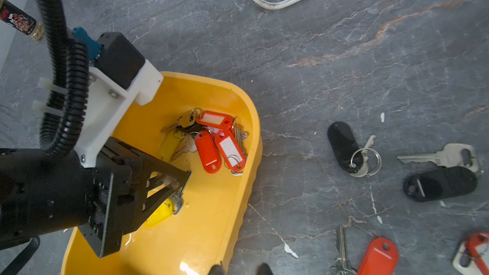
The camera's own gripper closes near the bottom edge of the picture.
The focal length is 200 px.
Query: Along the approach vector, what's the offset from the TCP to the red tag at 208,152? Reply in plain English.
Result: Along the tool axis, the red tag at 208,152 sits beyond the tool tip by 15.1 centimeters.
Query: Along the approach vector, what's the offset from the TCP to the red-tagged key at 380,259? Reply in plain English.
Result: Along the tool axis, the red-tagged key at 380,259 sits beyond the tool tip by 5.6 centimeters.
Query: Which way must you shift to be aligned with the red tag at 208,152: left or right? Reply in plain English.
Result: To line up with the red tag at 208,152, the gripper must shift left.
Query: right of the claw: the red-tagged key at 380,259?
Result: yep
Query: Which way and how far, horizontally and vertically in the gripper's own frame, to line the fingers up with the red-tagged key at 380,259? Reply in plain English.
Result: To center the red-tagged key at 380,259 on the tool axis, the gripper moves 11.9 centimeters to the right and 6.7 centimeters down.
